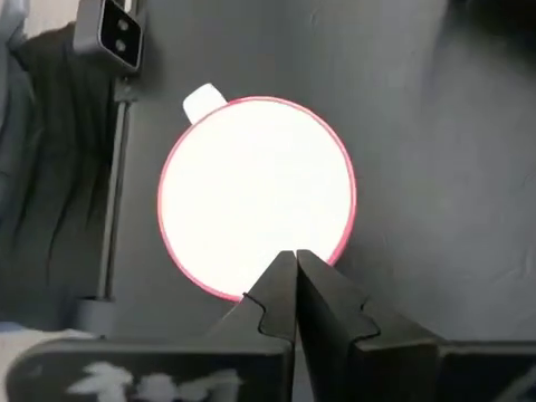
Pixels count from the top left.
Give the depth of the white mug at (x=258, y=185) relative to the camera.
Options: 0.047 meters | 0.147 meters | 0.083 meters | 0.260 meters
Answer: 0.147 meters
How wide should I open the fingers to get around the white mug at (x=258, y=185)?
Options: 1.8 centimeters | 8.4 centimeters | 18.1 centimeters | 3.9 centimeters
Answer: 8.4 centimeters
